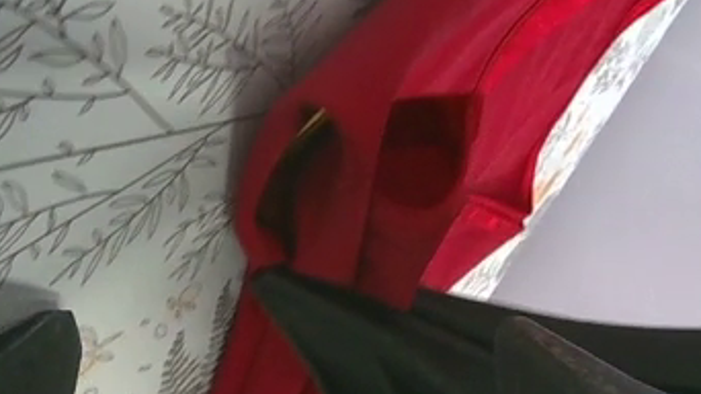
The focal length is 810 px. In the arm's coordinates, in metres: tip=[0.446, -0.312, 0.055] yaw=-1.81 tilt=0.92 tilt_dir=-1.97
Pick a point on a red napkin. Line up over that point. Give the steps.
Red napkin: at (462, 64)
Going straight down, the gripper lands at: (149, 237)
Error right in the image ≈ 0.070 m
Error up in the image ≈ 0.010 m
Image right, in the arm's axes = (cos(yaw), sin(yaw)) = (cos(-1.81), sin(-1.81)) = (-0.237, -0.972)
Image up, in the arm's axes = (-sin(yaw), cos(yaw)) = (0.972, -0.237)
Move = error right × image right + error up × image up = 0.070 × (-0.237, -0.972) + 0.010 × (0.972, -0.237) = (-0.007, -0.070) m
Goal = tip + move = (0.446, -0.312) + (-0.007, -0.070) = (0.439, -0.382) m
Length of the move = √((-0.007)² + (-0.070)²) = 0.070 m
Lined up before the move (within 0.02 m)? 0.070 ≥ 0.02, so no
